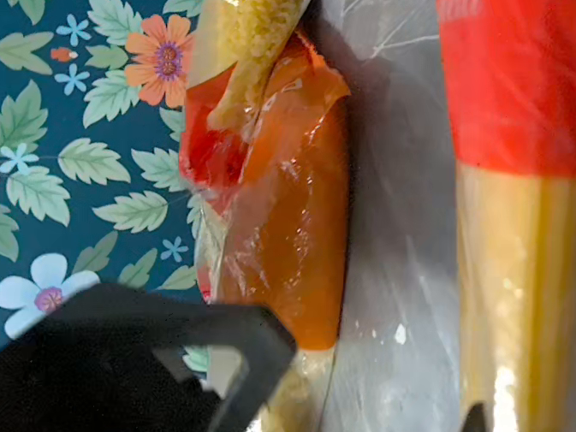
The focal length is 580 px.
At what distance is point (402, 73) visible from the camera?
275 mm

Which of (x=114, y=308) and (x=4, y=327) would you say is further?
(x=4, y=327)

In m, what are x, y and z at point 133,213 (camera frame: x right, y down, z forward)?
(-0.167, -0.011, 0.817)

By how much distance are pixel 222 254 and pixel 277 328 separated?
0.793 feet

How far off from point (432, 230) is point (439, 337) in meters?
0.041

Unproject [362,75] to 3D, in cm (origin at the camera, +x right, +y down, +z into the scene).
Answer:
(3.9, -7.4, 33.2)

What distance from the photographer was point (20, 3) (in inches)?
29.92

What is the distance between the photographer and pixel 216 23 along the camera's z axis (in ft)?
1.363

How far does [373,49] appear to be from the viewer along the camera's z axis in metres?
0.312

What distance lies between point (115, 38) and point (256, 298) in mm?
514

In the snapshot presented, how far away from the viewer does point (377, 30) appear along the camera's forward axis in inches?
11.99

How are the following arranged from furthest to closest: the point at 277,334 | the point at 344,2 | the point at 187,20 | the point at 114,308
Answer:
1. the point at 187,20
2. the point at 344,2
3. the point at 114,308
4. the point at 277,334

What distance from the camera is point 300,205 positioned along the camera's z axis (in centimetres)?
33.4

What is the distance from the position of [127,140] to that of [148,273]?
0.498ft

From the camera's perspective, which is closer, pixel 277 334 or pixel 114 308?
pixel 277 334

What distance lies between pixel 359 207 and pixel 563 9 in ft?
0.906

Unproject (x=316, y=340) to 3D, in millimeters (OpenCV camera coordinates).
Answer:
(20, 68, 379)

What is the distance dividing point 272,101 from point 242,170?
0.043m

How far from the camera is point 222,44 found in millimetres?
411

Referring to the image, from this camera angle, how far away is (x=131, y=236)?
82.1 cm

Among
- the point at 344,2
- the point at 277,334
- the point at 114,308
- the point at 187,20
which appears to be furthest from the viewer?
the point at 187,20

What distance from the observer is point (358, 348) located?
351 mm

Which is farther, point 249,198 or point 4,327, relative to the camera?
point 4,327
